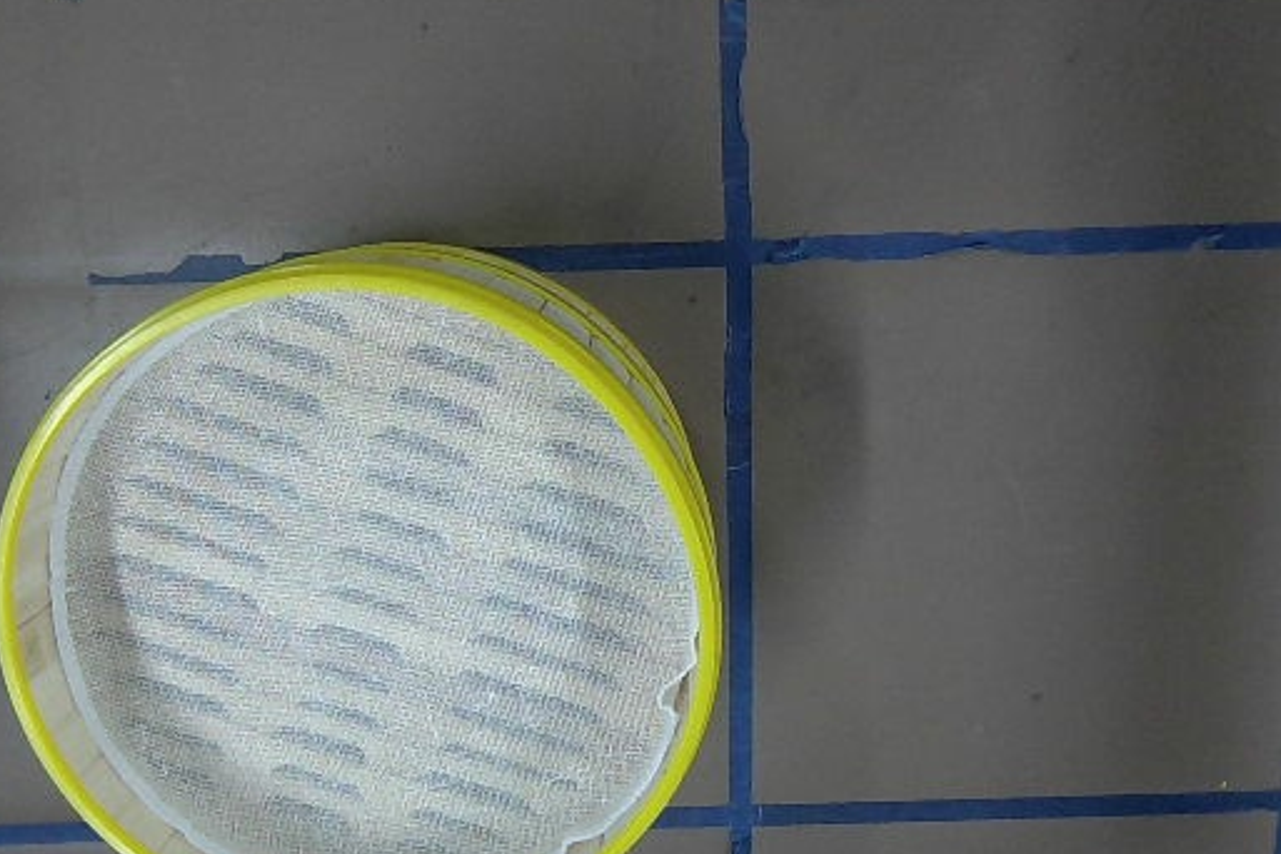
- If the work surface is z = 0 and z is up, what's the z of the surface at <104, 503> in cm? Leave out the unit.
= 8.6
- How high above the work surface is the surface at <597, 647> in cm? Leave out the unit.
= 8.8
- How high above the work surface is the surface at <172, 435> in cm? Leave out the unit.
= 8.5
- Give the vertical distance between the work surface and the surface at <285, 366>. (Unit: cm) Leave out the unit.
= 8.4
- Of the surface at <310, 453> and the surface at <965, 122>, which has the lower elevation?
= surface at <965, 122>
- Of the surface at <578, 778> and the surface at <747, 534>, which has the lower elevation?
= surface at <747, 534>
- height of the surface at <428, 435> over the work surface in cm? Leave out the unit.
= 8.4
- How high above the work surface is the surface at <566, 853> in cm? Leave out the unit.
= 10.3
